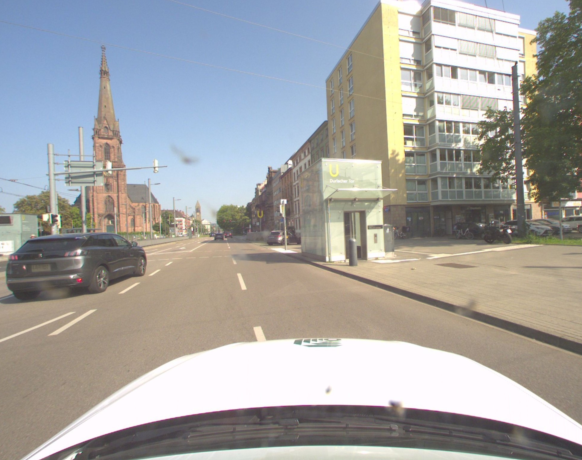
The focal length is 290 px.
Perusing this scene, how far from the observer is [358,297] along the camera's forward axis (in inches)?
252

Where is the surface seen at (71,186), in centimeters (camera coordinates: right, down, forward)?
(-1313, -261, 1864)

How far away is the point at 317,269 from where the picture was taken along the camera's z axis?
36.9 feet

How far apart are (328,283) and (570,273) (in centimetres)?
676

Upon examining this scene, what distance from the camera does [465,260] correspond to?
36.5 ft

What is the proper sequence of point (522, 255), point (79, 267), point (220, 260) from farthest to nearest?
point (220, 260) → point (522, 255) → point (79, 267)

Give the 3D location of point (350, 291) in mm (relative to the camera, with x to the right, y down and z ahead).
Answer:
(1475, 1486, 7004)

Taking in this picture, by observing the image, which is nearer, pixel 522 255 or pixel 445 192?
pixel 522 255

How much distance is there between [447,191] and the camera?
87.7ft

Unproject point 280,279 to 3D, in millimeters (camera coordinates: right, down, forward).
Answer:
(-295, 1552, 9233)

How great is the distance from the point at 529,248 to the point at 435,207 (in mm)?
15242

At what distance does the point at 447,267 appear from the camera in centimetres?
976

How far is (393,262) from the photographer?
38.1ft

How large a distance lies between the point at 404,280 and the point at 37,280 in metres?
8.52

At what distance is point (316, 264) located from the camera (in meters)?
11.7

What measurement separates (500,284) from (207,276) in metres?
8.96

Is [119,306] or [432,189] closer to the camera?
[119,306]

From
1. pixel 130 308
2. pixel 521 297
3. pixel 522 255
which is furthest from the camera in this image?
pixel 522 255

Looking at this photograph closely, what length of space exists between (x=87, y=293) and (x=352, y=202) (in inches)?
367

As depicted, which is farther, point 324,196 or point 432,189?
point 432,189

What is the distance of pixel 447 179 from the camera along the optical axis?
26.8 meters

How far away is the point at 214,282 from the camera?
30.5ft

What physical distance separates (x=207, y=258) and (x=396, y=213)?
18.1 m
